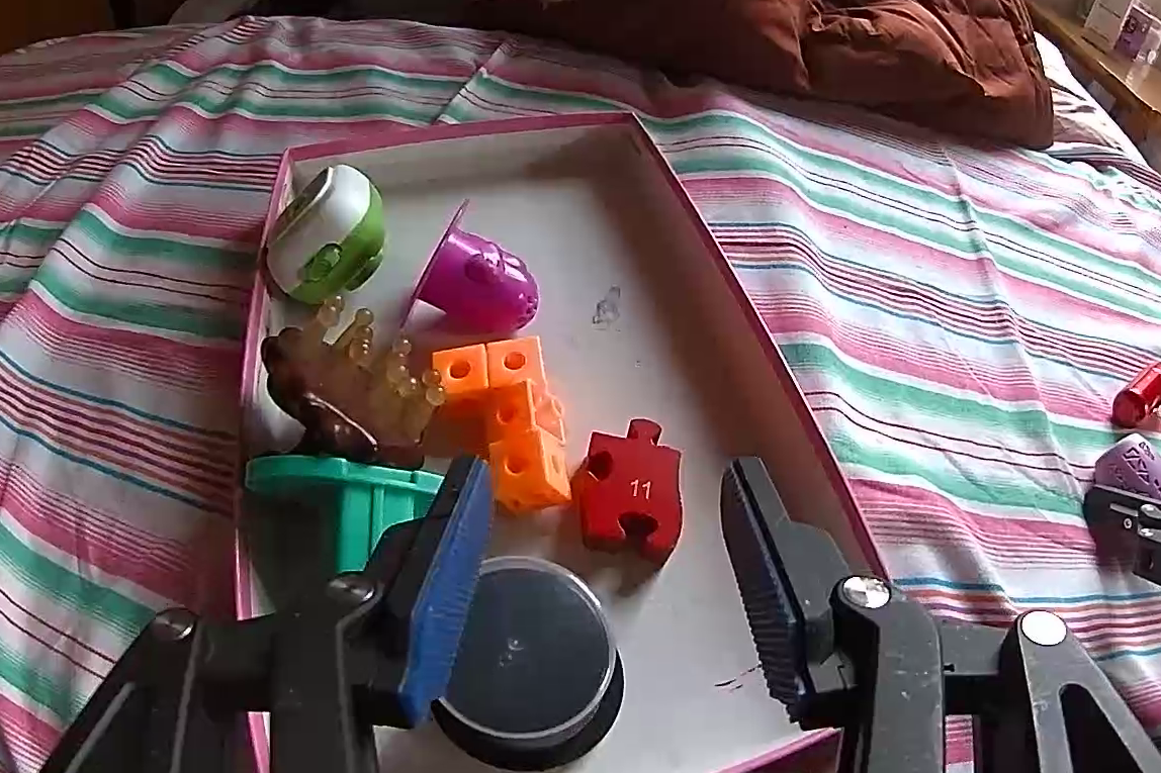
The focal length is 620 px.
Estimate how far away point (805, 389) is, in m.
0.24
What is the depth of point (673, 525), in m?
0.18
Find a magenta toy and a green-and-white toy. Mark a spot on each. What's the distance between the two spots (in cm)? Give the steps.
Magenta toy: at (476, 282), depth ≈ 22.5 cm
Green-and-white toy: at (325, 246), depth ≈ 21.5 cm
Difference in the image plane ≈ 5.9 cm
Depth difference = 22.5 - 21.5 = 1.0 cm
Distance = √(difference in the image plane² + depth difference²) = √(5.9² + 1.0²) = 6.0 cm
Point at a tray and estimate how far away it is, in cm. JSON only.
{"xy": [645, 323], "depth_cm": 26.0}
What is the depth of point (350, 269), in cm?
22.5
